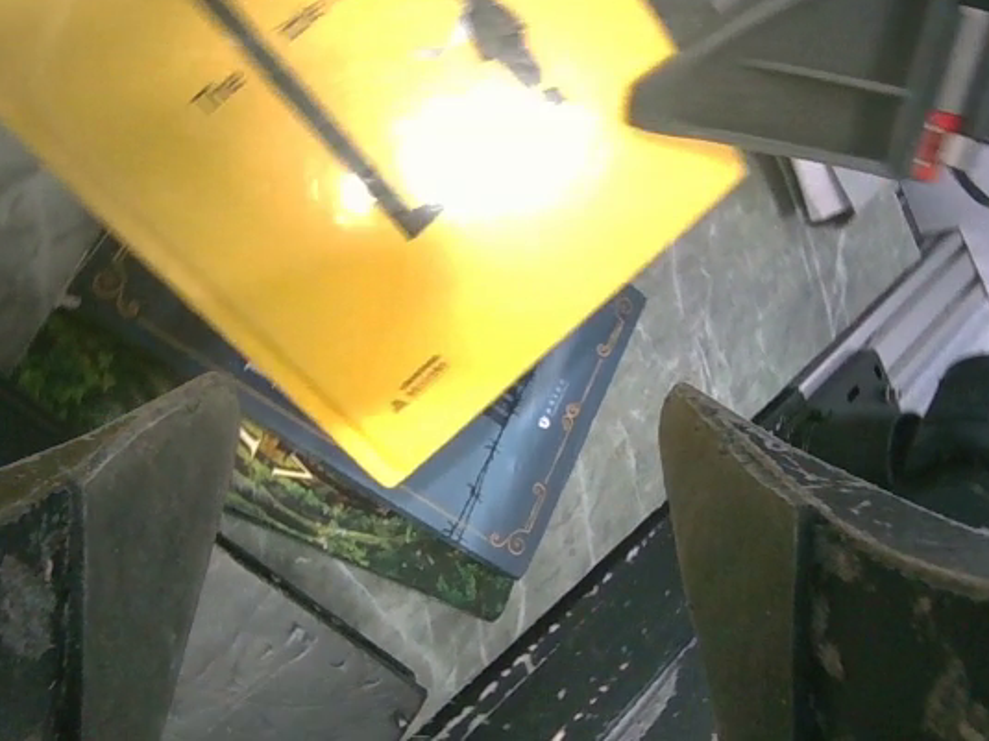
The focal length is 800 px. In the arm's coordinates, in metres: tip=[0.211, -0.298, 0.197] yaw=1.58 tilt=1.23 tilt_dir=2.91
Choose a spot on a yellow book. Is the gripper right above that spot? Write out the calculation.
Yellow book: pixel (309, 48)
Going straight down, the gripper lands at: (191, 455)
Gap right in the image ≈ -0.014 m, after correcting for the viewing angle (in raw pixels, the point is right of the landing spot)
Gap up in the image ≈ 0.094 m
Image right, in the arm's axes = (cos(yaw), sin(yaw)) = (cos(1.58), sin(1.58)) = (-0.009, 1.000)
Image up, in the arm's axes = (-sin(yaw), cos(yaw)) = (-1.000, -0.009)
Move = gap right · image right + gap up · image up = -0.014 · (-0.009, 1.000) + 0.094 · (-1.000, -0.009) = (-0.094, -0.015) m
Target = tip + move = (0.211, -0.298) + (-0.094, -0.015) = (0.117, -0.313) m
Length of the move = √((-0.094)² + (-0.015)²) = 0.095 m
Lined up (within 0.02 m)? 0.095 ≥ 0.02, so no
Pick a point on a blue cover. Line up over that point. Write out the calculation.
Blue cover: pixel (483, 492)
Going straight down, the gripper lands at: (191, 455)
Gap right in the image ≈ 0.111 m
Gap up in the image ≈ -0.011 m
Image right, in the arm's axes = (cos(yaw), sin(yaw)) = (cos(1.58), sin(1.58)) = (-0.009, 1.000)
Image up, in the arm's axes = (-sin(yaw), cos(yaw)) = (-1.000, -0.009)
Move = gap right · image right + gap up · image up = 0.111 · (-0.009, 1.000) + (-0.011) · (-1.000, -0.009) = (0.010, 0.111) m
Target = tip + move = (0.211, -0.298) + (0.010, 0.111) = (0.221, -0.187) m
Length of the move = √(0.010² + 0.111²) = 0.111 m
Lined up already (within 0.02 m)? 0.111 ≥ 0.02, so no
